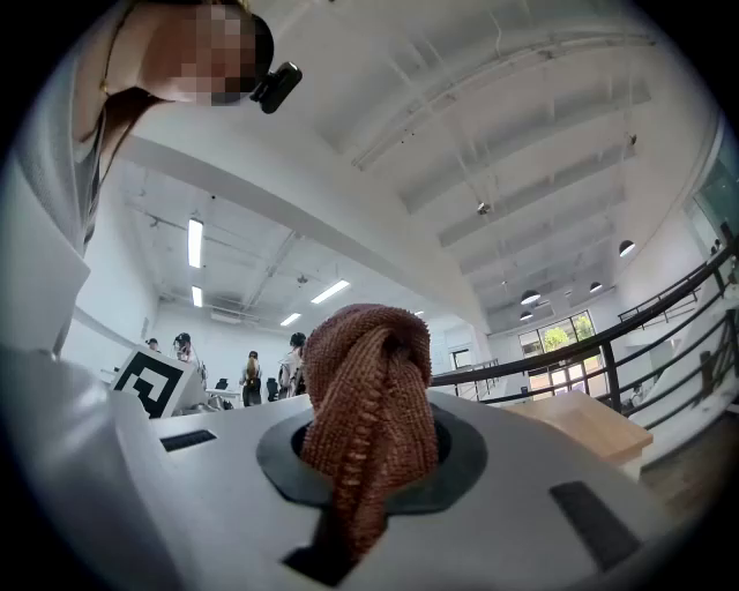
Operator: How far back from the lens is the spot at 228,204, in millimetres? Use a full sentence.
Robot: From where the picture was taken, the spot at 228,204 is about 2211mm away.
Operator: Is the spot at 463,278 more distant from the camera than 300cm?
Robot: Yes
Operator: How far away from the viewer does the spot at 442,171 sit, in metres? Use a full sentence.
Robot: The distance from the camera to the spot at 442,171 is 2.272m.
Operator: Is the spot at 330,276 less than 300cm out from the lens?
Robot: No
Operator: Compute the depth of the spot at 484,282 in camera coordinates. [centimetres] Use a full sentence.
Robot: The estimated depth of the spot at 484,282 from the camera is 527.1cm.
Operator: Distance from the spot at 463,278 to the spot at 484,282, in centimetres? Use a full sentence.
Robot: From the spot at 484,282 to the spot at 463,278 it is 131.9cm.
